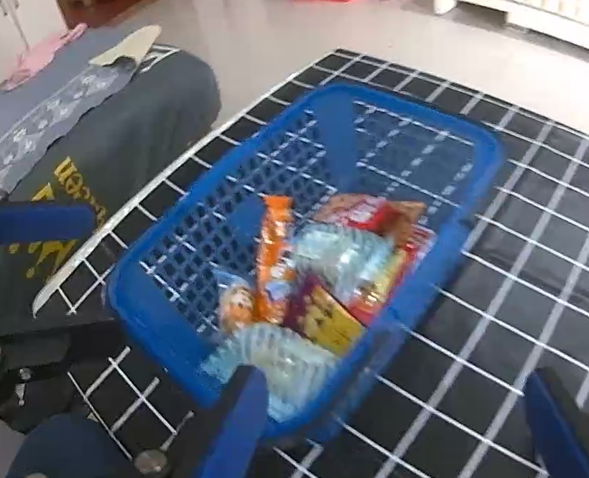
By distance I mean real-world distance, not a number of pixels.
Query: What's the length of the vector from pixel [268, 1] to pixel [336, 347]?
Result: 2168 millimeters.
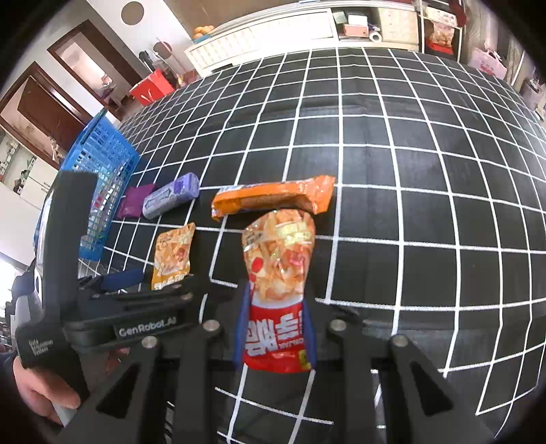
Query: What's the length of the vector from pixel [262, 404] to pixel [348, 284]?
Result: 114 millimeters.
